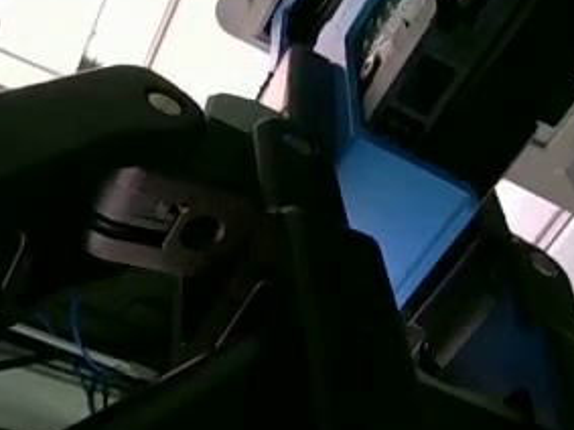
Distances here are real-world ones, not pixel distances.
**How far apart, point to point, are pixel (x=132, y=13) and pixel (x=266, y=191)?**
approx 20.8 cm

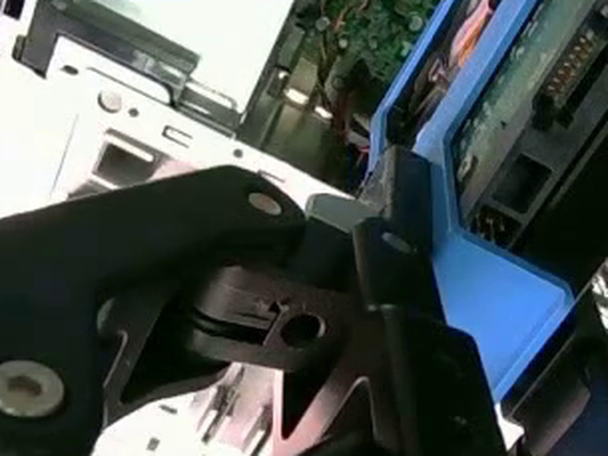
**How far apart, point to point, are pixel (x=66, y=345) and pixel (x=228, y=275)?**
approx 3.0 cm

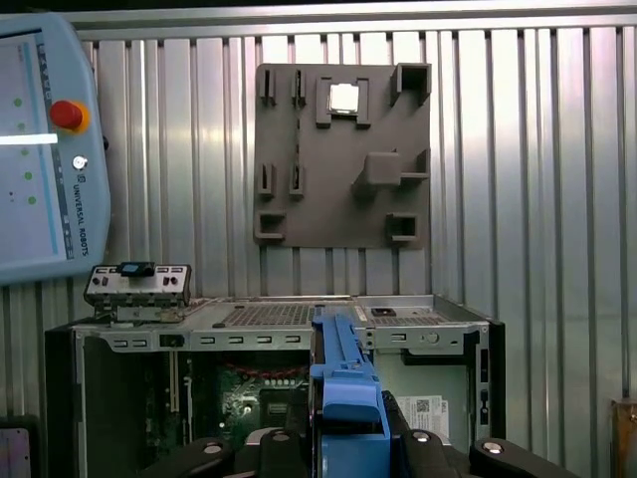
**How far apart, point to point, are pixel (x=260, y=418) and pixel (x=32, y=251)?**
approx 32.5 cm

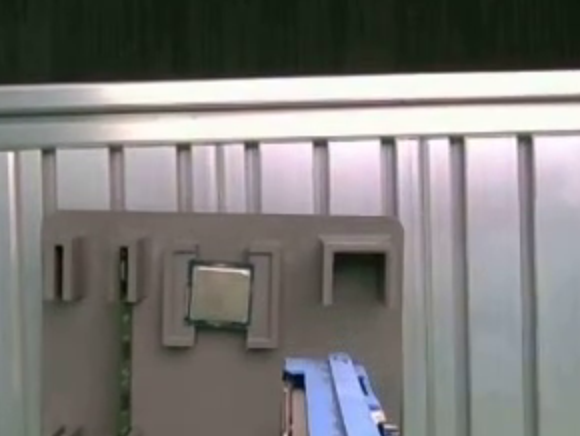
**How far apart, point to point, are pixel (x=245, y=175) and pixel (x=477, y=111)?**
approx 14.1 cm

